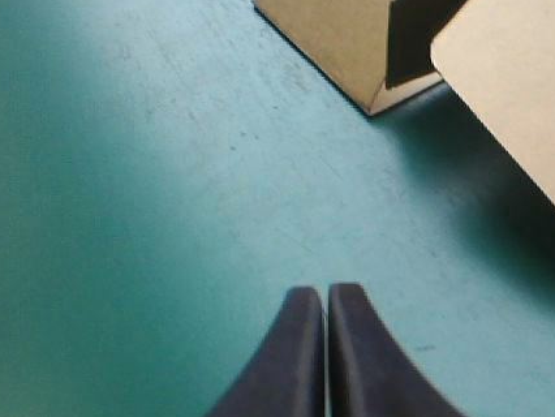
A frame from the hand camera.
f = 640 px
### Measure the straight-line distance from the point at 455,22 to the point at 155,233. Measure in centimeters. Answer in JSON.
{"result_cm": 20}

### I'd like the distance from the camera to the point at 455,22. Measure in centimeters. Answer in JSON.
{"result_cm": 32}

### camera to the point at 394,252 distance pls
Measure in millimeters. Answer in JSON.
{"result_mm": 332}

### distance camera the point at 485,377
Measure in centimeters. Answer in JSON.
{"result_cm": 28}

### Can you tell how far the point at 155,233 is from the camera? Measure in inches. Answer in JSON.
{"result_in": 15}

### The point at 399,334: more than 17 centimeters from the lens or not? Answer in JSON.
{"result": true}

